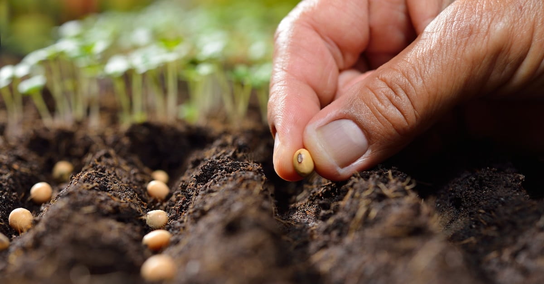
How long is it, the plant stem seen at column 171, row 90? Approximately 30 mm
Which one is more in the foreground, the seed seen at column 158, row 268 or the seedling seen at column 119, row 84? The seed
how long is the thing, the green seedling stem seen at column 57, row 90 Approximately 34 mm
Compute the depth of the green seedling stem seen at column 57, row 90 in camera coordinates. Approximately 301 mm
